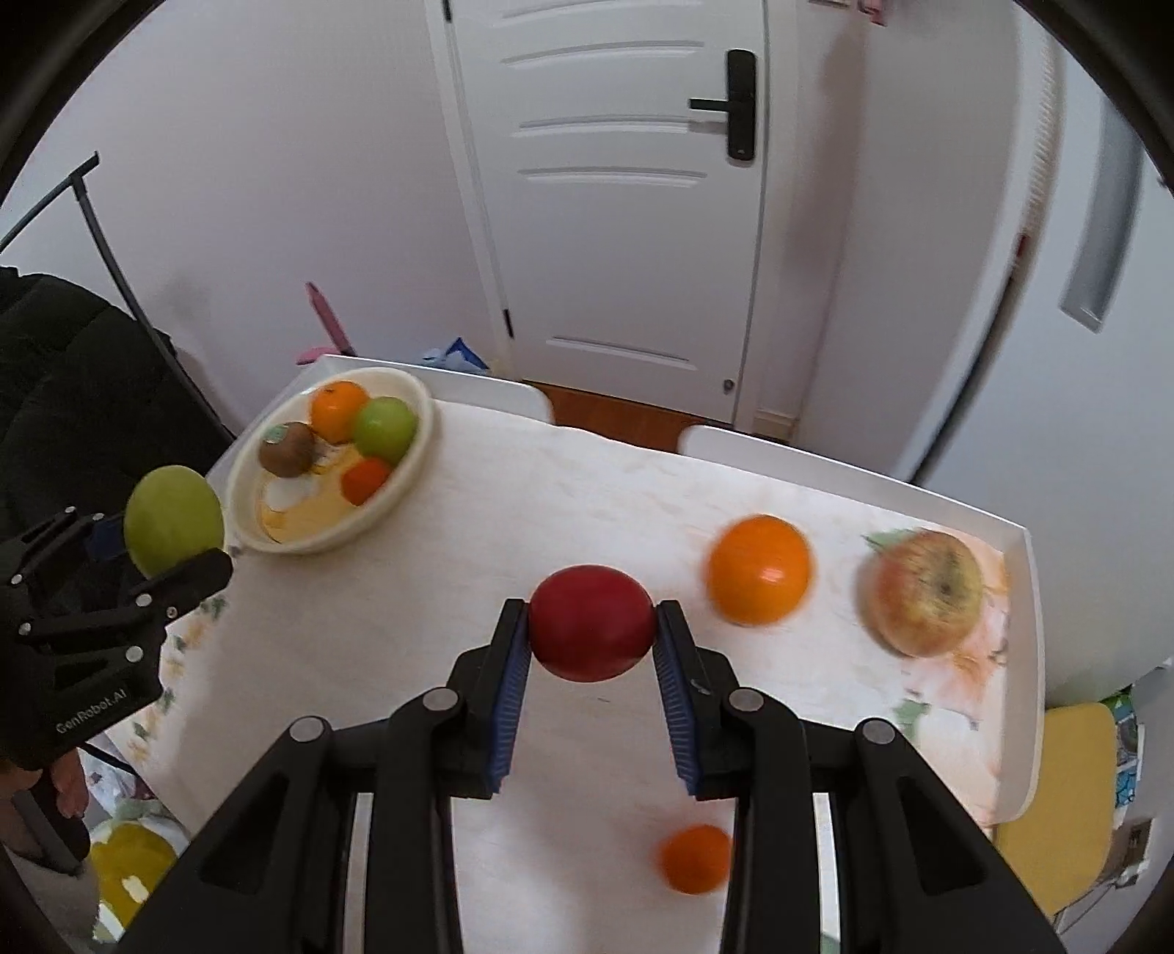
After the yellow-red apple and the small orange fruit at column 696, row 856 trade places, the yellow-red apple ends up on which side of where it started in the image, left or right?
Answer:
left
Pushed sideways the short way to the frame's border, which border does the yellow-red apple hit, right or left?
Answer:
right
